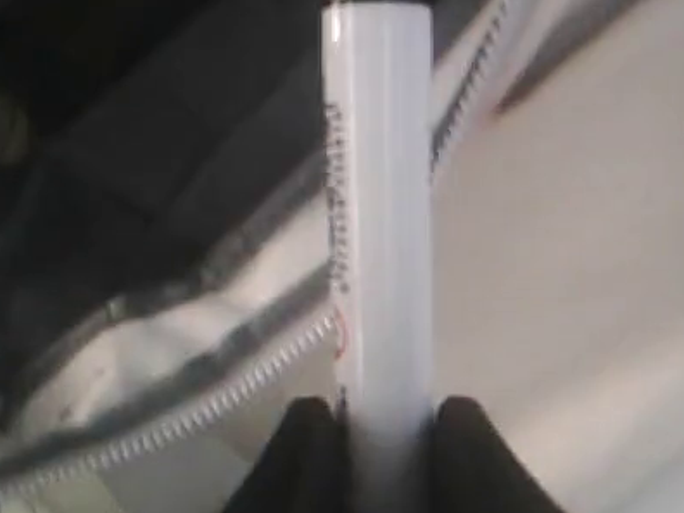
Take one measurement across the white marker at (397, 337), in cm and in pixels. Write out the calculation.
True span: about 1.1 cm
Edges: (340, 338), (433, 337)
Apparent span = sqrt((433 - 340)^2 + (338 - 337)^2) = 93 px
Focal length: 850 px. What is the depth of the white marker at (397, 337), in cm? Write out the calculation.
Depth = focal length * true span / apparent span = 850 * 1.1 / 93 = 10.1 cm
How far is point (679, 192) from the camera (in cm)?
23.8
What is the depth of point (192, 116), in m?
0.27
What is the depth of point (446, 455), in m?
0.10
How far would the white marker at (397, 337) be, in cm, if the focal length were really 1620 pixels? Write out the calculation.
Depth = focal length * true span / apparent span = 1620 * 1.1 / 93 = 19.2 cm
